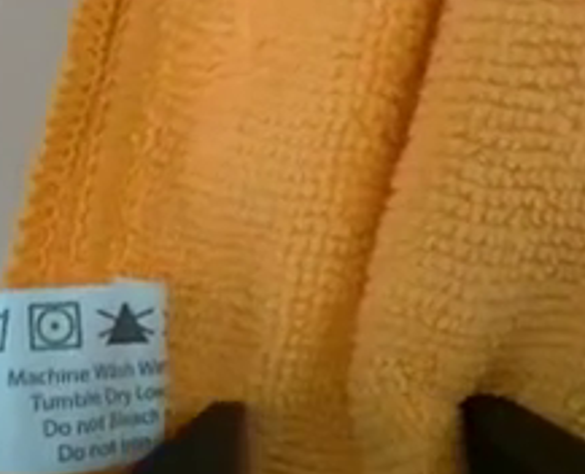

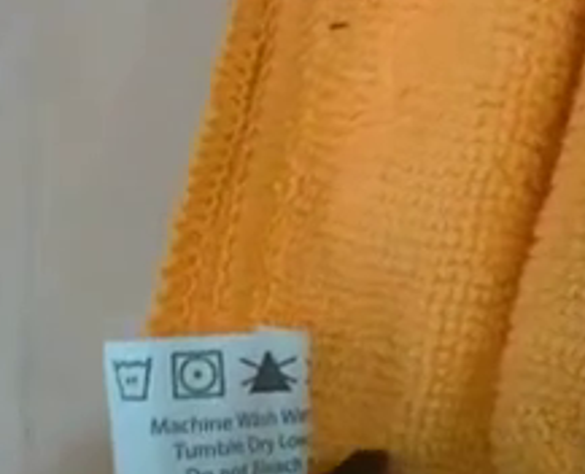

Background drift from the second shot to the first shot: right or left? Left
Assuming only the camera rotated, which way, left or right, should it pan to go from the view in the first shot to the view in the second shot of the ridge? Left
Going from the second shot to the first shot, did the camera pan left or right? Right
